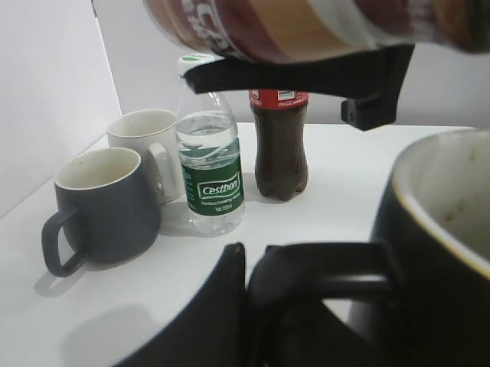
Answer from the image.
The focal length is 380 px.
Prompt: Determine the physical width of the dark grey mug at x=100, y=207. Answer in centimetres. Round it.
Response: about 10 centimetres

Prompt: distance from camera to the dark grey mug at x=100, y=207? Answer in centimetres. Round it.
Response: about 33 centimetres

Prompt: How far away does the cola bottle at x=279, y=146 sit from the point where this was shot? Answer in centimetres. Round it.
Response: about 40 centimetres

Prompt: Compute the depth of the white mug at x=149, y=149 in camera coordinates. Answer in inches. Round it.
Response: about 16 inches

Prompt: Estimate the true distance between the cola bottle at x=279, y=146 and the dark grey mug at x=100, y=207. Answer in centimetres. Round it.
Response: about 19 centimetres

